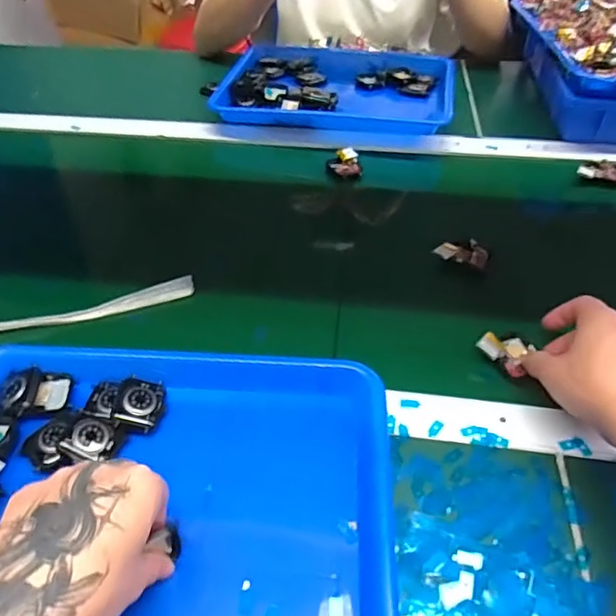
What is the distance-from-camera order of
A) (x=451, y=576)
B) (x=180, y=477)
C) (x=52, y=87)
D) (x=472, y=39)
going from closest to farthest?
1. (x=451, y=576)
2. (x=180, y=477)
3. (x=472, y=39)
4. (x=52, y=87)

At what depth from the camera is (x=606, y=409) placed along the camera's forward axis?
0.343m

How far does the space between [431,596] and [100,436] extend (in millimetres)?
251

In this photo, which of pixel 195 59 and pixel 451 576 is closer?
pixel 451 576

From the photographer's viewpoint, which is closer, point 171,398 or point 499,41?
point 171,398

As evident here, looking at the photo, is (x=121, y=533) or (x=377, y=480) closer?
(x=121, y=533)

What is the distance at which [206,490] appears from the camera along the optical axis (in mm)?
375

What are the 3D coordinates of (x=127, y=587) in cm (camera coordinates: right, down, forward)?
(-9.1, 14.2, 26.5)

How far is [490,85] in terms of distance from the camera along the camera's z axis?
93.5 cm

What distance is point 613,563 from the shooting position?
355 mm

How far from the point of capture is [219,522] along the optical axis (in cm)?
36.2

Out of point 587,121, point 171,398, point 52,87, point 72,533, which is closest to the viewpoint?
point 72,533

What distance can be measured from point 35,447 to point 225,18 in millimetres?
725

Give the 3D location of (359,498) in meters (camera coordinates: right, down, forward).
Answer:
(0.035, 0.132, 0.372)

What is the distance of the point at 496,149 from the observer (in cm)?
71.3

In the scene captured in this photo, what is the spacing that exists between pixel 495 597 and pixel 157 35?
6.083 ft

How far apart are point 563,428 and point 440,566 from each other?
0.502ft

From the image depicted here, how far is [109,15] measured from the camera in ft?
5.551

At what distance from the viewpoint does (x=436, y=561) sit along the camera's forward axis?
1.150 feet

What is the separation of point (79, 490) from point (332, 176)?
511mm

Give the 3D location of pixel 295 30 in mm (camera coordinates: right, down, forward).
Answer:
(-24, -510, 992)

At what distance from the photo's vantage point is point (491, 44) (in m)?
0.850

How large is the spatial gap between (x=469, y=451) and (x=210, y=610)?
212 millimetres
